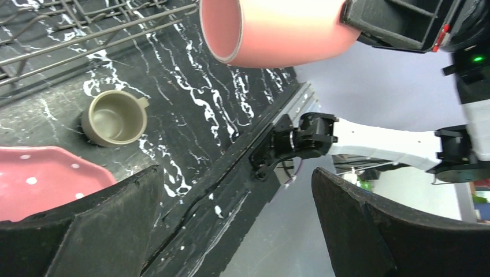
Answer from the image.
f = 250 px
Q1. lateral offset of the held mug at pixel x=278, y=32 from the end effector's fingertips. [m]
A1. 0.026 m right

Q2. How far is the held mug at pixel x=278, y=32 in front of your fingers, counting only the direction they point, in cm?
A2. about 6.8 cm

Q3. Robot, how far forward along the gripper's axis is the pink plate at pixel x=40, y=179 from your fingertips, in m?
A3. about 0.042 m

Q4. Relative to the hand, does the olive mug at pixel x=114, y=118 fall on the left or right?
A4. left

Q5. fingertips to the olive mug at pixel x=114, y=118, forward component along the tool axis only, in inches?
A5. about 6.1 in

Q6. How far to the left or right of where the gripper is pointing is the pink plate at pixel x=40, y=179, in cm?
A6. 19.1 cm left

